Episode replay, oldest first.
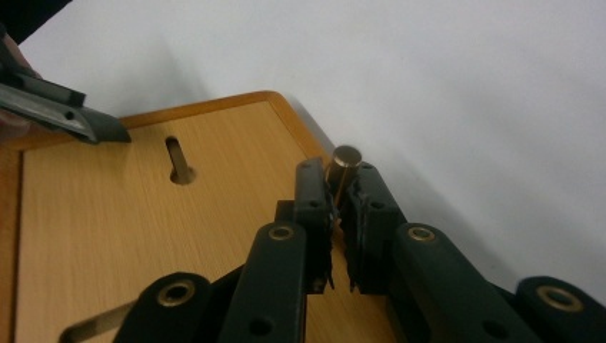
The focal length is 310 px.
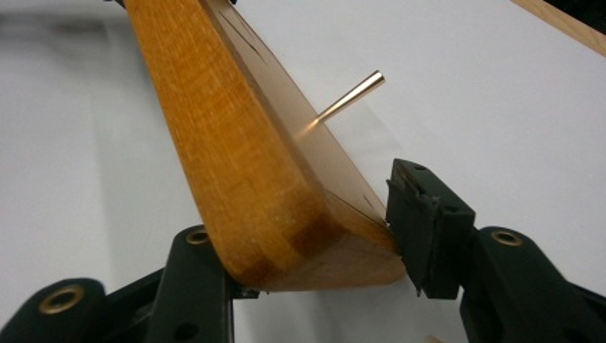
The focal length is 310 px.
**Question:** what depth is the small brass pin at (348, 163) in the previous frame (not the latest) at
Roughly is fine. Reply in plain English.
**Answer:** That's 3 in.

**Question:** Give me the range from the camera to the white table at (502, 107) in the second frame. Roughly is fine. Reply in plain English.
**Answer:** I'd estimate 9 in.

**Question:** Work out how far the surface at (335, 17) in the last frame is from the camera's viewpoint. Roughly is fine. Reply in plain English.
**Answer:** Maybe 11 in.

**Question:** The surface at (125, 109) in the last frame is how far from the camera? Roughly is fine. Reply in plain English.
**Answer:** 8 in from the camera.

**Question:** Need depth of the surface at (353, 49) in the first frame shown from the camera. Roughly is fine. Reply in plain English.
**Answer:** 7 in.

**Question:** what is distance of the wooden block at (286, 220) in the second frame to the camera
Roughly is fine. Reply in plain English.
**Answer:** 2 in, roughly.

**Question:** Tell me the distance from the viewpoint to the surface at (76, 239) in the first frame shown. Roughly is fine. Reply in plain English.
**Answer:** Looks like 4 in.

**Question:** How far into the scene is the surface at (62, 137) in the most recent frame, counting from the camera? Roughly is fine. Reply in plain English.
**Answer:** Close to 7 in.

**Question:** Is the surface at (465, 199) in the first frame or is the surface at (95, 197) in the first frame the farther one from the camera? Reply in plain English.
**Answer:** I'd go with the surface at (465, 199) in the first frame.

